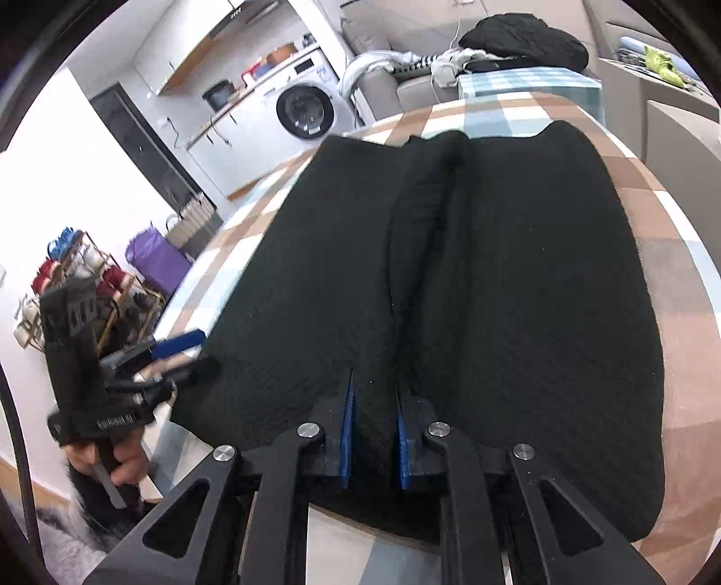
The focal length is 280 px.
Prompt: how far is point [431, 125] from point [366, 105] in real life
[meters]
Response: 1.53 m

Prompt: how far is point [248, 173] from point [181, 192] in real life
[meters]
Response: 0.75 m

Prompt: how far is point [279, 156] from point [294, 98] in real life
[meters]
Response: 0.62 m

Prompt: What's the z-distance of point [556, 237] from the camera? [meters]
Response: 0.14 m

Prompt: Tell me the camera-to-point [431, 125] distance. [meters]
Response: 0.34 m

